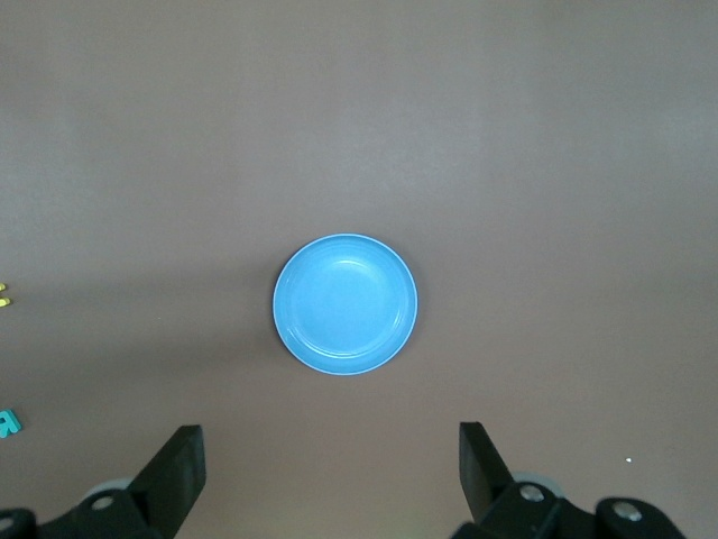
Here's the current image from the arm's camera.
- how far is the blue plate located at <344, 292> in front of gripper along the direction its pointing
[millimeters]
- 443 mm.
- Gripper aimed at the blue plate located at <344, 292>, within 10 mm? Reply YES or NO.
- NO.
